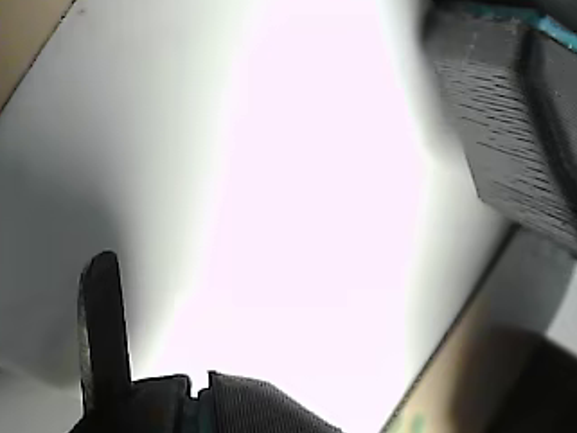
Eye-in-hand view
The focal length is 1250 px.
### For this image, determine the depth of the surface at x=482, y=61. Round it.
13 cm

### For this image, determine the depth of the surface at x=164, y=220. Round it.
13 cm

### For this image, determine the depth of the surface at x=435, y=417. Round it.
19 cm

### For this image, determine the depth of the surface at x=79, y=36. Round it.
11 cm

### For this image, determine the depth of the surface at x=394, y=189. Round it.
16 cm

### For this image, determine the depth of the surface at x=367, y=257. Round it.
16 cm

